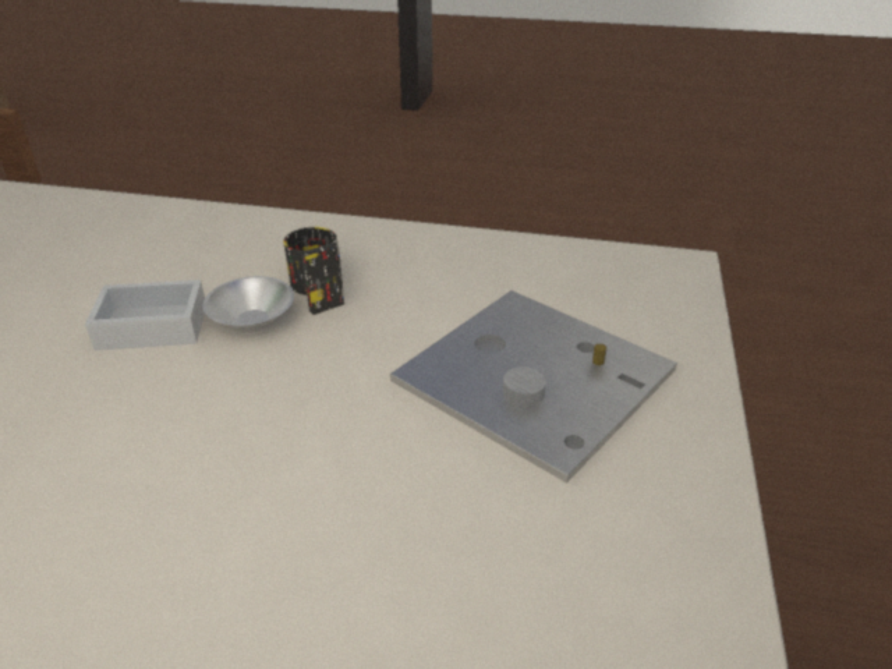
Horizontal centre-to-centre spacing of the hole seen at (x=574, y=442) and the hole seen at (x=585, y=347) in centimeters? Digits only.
14.6
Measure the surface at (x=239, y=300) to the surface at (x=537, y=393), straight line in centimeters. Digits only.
37.4
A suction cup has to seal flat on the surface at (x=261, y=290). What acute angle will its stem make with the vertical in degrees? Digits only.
41
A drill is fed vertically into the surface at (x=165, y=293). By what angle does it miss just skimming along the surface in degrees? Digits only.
0
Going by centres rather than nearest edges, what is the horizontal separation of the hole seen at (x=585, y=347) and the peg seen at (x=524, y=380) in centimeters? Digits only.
10.4
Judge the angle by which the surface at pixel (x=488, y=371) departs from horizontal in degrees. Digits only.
0
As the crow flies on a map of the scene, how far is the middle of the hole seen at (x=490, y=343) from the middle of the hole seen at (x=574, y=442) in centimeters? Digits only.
16.5
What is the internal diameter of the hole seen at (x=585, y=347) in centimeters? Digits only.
2.0
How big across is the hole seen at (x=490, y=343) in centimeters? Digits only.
3.4
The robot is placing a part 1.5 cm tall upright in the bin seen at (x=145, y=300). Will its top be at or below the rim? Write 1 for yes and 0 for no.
1
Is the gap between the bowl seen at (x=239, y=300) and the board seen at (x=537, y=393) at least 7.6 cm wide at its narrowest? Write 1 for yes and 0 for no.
1
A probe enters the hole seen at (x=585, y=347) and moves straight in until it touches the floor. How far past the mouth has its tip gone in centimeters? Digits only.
0.7
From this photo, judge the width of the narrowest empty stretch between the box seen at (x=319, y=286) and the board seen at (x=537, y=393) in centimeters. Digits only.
13.7
